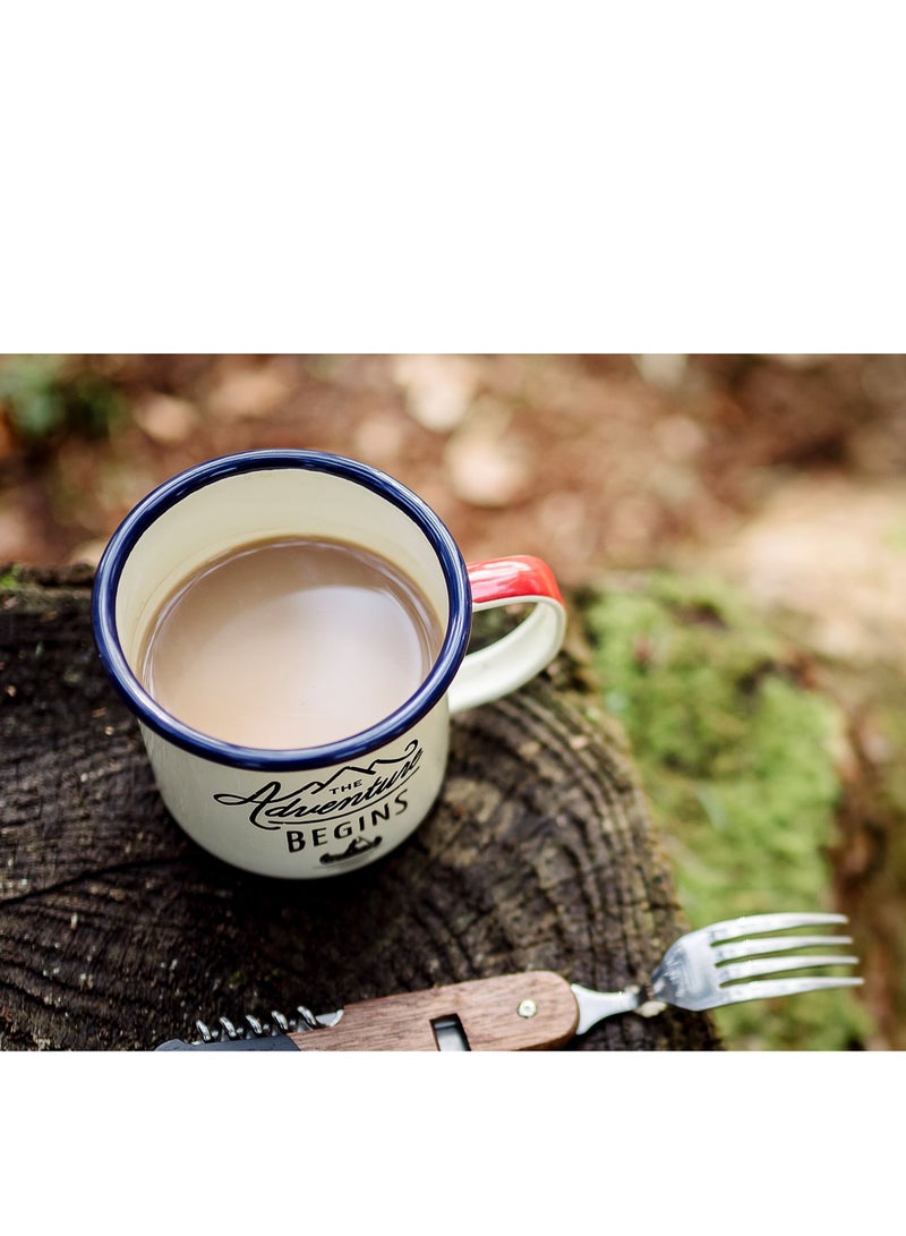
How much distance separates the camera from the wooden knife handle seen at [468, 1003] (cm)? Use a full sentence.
Measured from the camera, the wooden knife handle seen at [468, 1003] is 43.9 cm away.
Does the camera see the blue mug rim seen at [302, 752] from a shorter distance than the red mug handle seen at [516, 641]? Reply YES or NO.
YES
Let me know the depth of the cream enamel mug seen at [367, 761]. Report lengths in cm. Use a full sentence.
The cream enamel mug seen at [367, 761] has a depth from the camera of 40.2 cm.
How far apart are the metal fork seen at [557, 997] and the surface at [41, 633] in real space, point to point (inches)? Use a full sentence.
The segment joining the metal fork seen at [557, 997] and the surface at [41, 633] has a length of 6.5 in.
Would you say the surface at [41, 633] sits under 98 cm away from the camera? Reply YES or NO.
YES
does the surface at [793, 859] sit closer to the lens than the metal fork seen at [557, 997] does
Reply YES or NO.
NO
